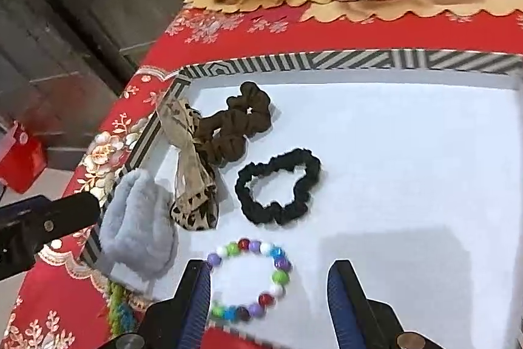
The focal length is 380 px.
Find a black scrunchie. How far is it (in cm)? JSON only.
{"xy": [290, 160], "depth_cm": 28.7}
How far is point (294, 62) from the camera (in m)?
0.322
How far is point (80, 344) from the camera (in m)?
0.290
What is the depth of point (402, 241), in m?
0.227
